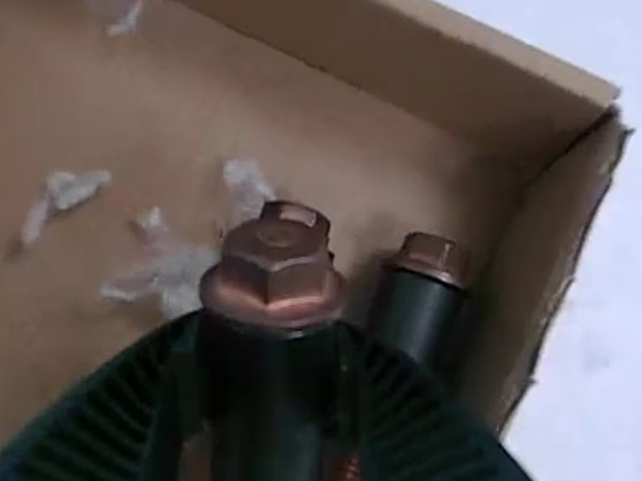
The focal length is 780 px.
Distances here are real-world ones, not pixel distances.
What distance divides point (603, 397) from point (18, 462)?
0.134 meters

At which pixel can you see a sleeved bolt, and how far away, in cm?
(273, 299), 11.5 cm

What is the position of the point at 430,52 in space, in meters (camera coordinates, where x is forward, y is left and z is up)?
(0.165, -0.023, 0.040)

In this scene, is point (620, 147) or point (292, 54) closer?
point (620, 147)

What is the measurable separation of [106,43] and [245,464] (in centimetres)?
11.4

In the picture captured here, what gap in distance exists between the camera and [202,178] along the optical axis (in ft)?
0.604

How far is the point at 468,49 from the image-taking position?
15.8cm

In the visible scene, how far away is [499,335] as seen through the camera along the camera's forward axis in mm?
153

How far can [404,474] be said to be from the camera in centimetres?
9.3

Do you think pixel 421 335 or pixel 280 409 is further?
pixel 421 335

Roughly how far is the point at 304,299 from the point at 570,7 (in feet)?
0.421

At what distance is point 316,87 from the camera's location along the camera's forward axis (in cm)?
19.1

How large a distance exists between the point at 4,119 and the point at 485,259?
0.120 m

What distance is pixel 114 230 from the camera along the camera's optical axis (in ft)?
0.592

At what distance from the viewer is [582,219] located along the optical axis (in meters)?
0.146

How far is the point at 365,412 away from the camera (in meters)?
0.106

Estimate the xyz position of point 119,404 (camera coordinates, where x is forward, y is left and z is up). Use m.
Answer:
(0.106, 0.027, -0.022)
